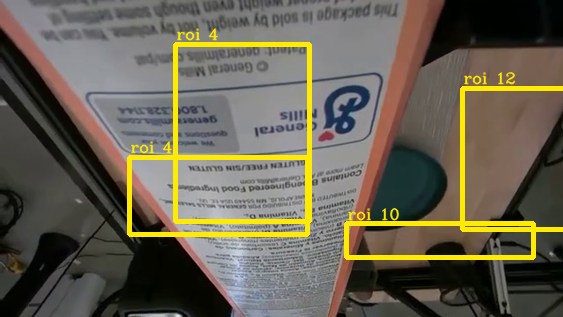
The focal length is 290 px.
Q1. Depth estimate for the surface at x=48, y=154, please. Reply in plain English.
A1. About 63.2 inches from the camera.

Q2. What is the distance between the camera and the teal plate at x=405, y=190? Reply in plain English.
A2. About 20.4 inches from the camera.

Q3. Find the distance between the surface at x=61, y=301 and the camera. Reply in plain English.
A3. It's roughly 101.3 inches from the lens.

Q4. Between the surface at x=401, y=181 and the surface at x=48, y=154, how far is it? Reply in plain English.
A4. Around 74.4 inches, point to point.

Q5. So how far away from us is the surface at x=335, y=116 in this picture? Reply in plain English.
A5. Roughly 2.6 inches from the viewpoint.

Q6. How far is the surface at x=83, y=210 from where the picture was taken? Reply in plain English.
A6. 76.8 inches from the camera.

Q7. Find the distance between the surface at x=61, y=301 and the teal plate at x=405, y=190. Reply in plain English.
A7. Approximately 129.4 inches.

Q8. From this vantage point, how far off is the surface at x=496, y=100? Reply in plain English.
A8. The surface at x=496, y=100 sits about 15.7 inches away.

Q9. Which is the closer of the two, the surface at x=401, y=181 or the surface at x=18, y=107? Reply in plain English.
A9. The surface at x=401, y=181, it seems.

